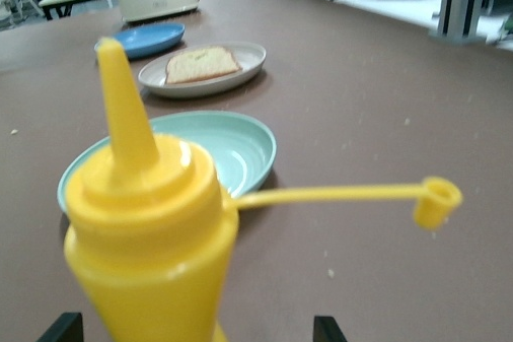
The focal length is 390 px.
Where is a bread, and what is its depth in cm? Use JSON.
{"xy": [210, 62], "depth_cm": 61.1}
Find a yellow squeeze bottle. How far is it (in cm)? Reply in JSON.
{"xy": [154, 218], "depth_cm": 8.1}
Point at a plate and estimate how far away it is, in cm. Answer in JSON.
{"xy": [248, 54], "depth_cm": 63.2}
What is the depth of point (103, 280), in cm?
8.6
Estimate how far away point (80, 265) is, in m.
0.09
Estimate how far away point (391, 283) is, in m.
0.24
